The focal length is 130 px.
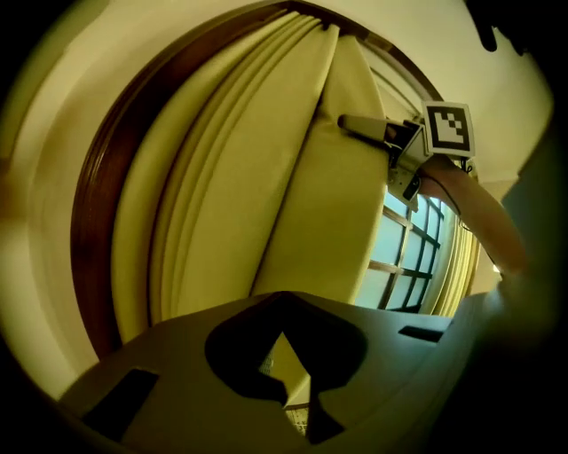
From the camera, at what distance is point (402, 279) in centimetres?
60.4

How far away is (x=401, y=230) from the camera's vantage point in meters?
0.580

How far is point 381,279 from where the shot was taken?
22.27 inches

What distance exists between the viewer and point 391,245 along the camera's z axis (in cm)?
56.8

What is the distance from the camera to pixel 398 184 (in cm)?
16.7
